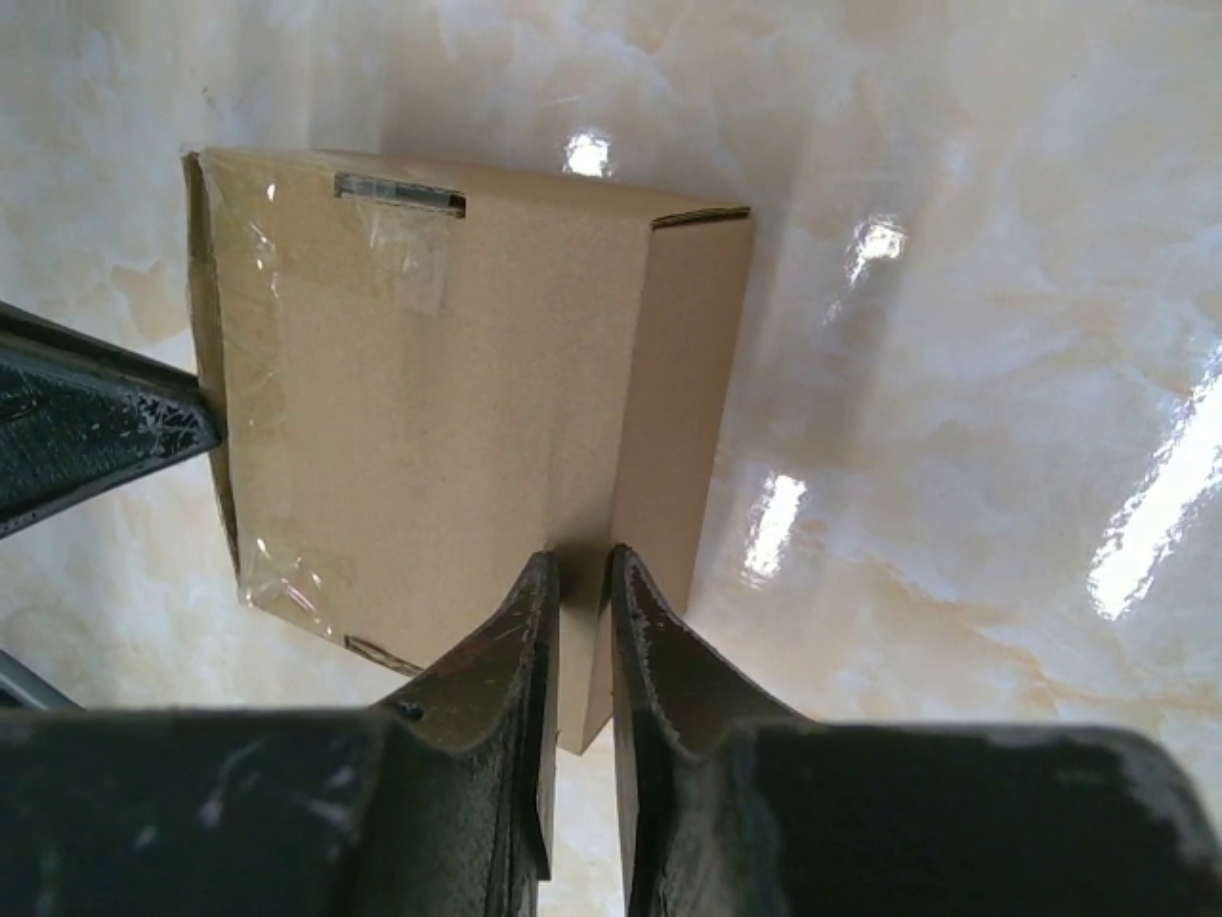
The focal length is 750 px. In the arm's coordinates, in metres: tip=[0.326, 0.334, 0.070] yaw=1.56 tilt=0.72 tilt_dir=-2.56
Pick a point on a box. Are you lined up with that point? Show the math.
Box: pixel (464, 363)
Where the gripper would land if lowered vertically: (592, 566)
Gap right in the image: about -0.022 m
Gap up in the image: about 0.040 m
Image right, in the arm's axes = (cos(yaw), sin(yaw)) = (cos(1.56), sin(1.56)) = (0.011, 1.000)
Image up, in the arm's axes = (-sin(yaw), cos(yaw)) = (-1.000, 0.011)
Move = gap right * image right + gap up * image up = -0.022 * (0.011, 1.000) + 0.040 * (-1.000, 0.011) = (-0.040, -0.022) m
Target = tip + move = (0.326, 0.334) + (-0.040, -0.022) = (0.286, 0.312) m
Length of the move = sqrt((-0.040)^2 + (-0.022)^2) = 0.046 m
Lined up (within 0.02 m)? 0.046 >= 0.02, so no
